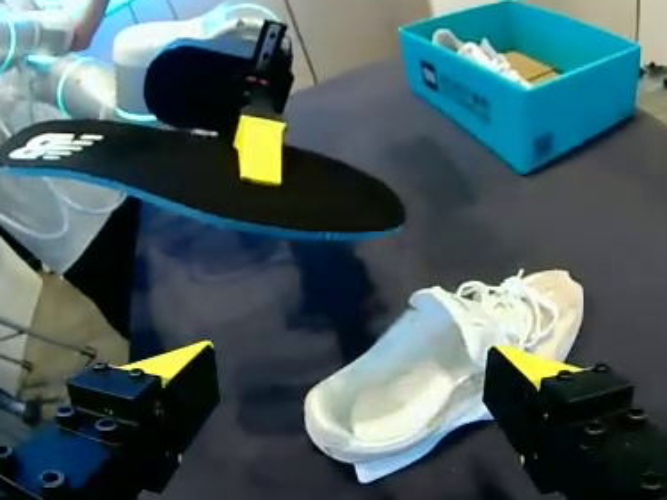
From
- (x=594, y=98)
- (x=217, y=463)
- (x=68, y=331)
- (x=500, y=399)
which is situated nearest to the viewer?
(x=500, y=399)

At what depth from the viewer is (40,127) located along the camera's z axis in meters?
0.176

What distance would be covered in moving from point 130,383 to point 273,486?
1.086ft

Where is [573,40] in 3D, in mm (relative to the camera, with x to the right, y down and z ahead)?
(459, -392, 524)

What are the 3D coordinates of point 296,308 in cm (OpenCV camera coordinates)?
(-4.7, 7.4, 46.8)

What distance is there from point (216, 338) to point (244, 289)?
0.272 ft

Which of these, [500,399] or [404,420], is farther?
[404,420]

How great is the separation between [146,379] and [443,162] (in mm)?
551

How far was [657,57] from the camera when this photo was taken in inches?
59.51

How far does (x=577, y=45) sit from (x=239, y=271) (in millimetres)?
730

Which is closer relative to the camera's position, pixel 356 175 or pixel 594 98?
pixel 356 175

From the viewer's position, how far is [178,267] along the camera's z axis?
591mm

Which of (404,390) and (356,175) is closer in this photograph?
(356,175)

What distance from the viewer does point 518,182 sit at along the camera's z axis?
19.09 inches

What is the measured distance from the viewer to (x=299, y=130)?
758 mm

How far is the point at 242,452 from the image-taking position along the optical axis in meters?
0.362

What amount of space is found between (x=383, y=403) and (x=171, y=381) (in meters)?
0.250

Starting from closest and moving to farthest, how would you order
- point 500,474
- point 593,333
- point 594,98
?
point 500,474 → point 593,333 → point 594,98

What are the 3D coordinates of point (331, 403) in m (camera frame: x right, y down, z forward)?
(-0.002, 0.120, 0.276)

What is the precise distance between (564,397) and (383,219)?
0.483ft

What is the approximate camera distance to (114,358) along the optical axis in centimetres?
153.7

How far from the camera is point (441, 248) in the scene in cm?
45.8

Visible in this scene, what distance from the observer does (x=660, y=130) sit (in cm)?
44.4
